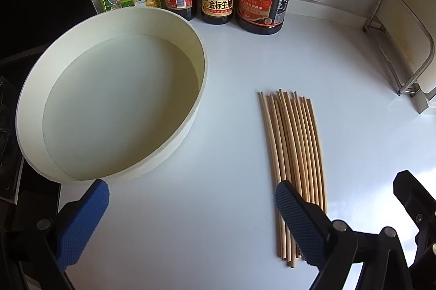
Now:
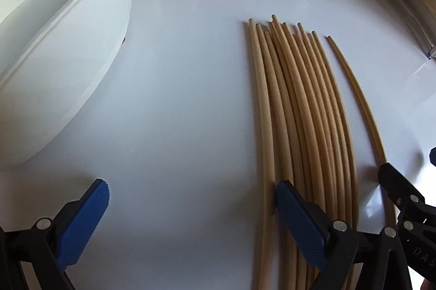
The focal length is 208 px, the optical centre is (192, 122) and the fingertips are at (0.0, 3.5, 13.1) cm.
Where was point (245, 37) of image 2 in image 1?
[260, 105]
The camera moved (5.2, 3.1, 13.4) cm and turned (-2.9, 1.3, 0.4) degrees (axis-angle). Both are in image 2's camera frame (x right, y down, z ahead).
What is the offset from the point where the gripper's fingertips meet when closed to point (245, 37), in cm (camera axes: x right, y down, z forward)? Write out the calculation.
Same point in image 1: (260, 105)
Lens distortion: too large to triangulate
Depth by eye ≈ 16.2 cm
Right of the camera ≈ 4.5 cm
Down from the camera ≈ -7.3 cm
From the fingertips = (right, down, depth) − fingertips = (4.5, -7.3, 16.2) − (0.0, 3.5, 13.1) = (4.5, -10.8, 3.1) cm
Between the fingers? no
